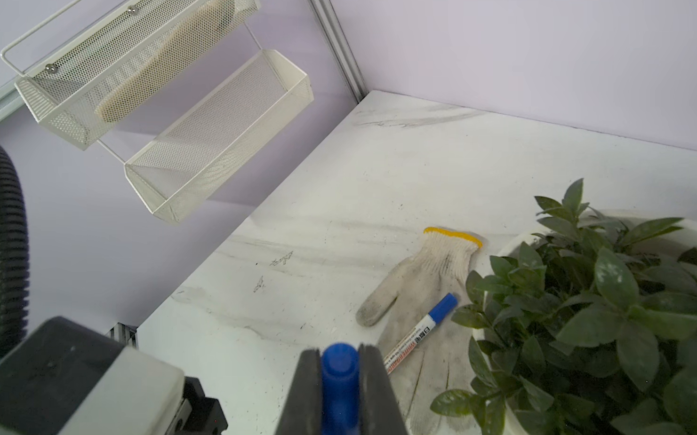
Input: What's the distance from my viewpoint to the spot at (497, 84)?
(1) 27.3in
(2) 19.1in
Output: (2) 19.1in
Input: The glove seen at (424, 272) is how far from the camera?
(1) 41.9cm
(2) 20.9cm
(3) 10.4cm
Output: (1) 41.9cm
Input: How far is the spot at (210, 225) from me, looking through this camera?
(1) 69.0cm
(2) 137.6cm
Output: (1) 69.0cm
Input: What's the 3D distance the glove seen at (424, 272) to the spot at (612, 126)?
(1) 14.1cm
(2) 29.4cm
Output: (2) 29.4cm
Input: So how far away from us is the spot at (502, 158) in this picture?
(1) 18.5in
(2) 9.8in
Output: (1) 18.5in
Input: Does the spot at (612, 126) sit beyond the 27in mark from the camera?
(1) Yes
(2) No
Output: (2) No
